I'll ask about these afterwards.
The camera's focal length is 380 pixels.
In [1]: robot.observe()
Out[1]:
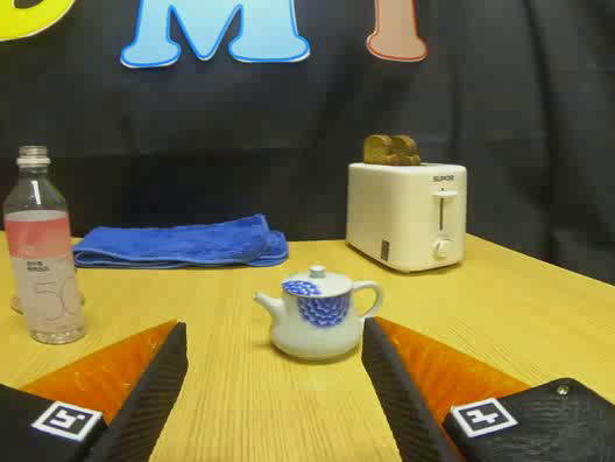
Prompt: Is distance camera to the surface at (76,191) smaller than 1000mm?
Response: Yes

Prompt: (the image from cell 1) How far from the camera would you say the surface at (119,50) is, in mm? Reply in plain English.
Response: The distance between the lens and the surface at (119,50) is 540mm.

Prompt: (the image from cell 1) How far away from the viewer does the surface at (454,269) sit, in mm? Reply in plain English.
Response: The photo places the surface at (454,269) at a depth of 533mm.

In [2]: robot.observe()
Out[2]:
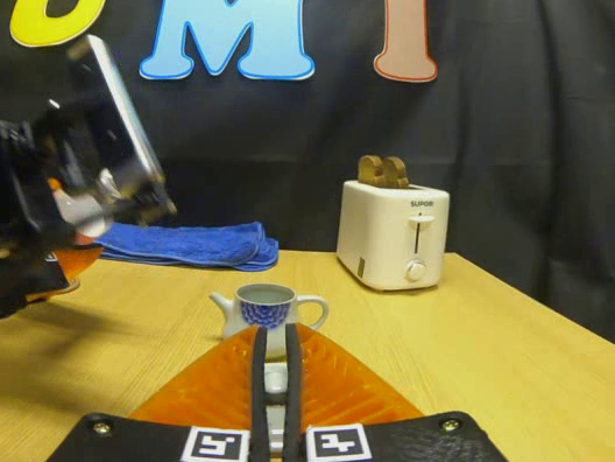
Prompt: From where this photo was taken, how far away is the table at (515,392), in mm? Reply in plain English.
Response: The camera's distance to the table at (515,392) comes out to 262mm.

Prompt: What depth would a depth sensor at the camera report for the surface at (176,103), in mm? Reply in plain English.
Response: The surface at (176,103) lies at roughly 645mm from the camera.

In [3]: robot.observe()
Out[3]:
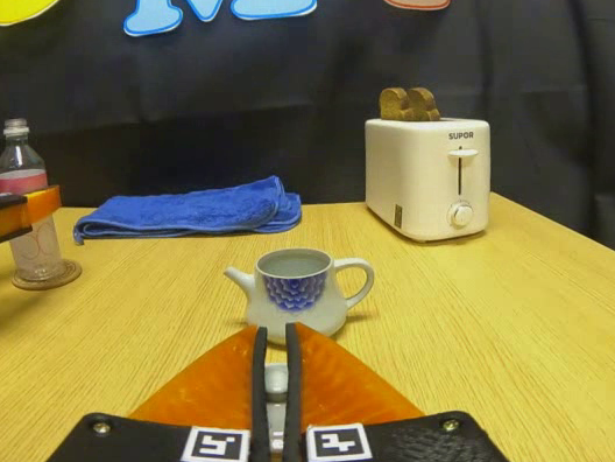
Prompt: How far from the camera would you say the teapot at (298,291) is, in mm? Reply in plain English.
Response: The teapot at (298,291) appears at a camera distance of 262mm.

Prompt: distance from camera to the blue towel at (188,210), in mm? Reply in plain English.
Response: The camera's distance to the blue towel at (188,210) comes out to 547mm.

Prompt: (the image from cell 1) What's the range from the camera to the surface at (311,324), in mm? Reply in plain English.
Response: Judging by eye, the surface at (311,324) is 298mm from the camera.

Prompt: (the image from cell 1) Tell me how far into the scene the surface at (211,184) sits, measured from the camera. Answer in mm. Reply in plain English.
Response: From the lens, the surface at (211,184) is about 655mm away.

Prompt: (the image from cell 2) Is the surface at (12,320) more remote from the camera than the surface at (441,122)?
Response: No

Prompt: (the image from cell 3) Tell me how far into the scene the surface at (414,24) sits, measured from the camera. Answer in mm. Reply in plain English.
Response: The distance from the camera to the surface at (414,24) is 560mm.

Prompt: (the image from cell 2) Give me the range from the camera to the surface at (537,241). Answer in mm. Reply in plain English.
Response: The depth of the surface at (537,241) is 663mm.

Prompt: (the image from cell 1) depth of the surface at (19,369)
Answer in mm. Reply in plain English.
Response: Relative to the camera, the surface at (19,369) sits at a depth of 221mm.

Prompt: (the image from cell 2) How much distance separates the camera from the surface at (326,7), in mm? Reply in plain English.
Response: The camera is separated from the surface at (326,7) by 629mm.

